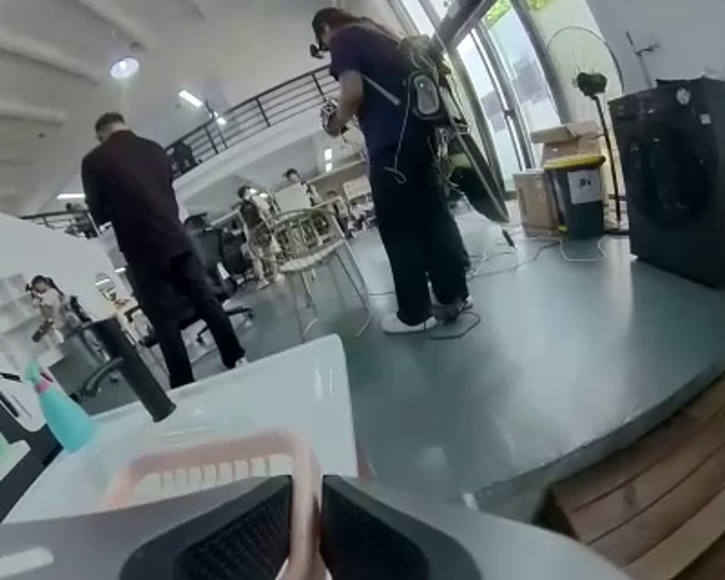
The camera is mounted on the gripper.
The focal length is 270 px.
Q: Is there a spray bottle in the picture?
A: Yes, there is a teal spray bottle with a pink top on the left.
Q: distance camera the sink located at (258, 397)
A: About 0.31 metres from the camera.
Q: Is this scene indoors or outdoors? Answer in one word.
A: Indoors
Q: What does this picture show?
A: A tilted, wide-angle view of a bright indoor space with several people, two of them standing nearby, and a white basin with a dark faucet and a pink basket in the foreground.
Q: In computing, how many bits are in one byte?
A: Eight bits
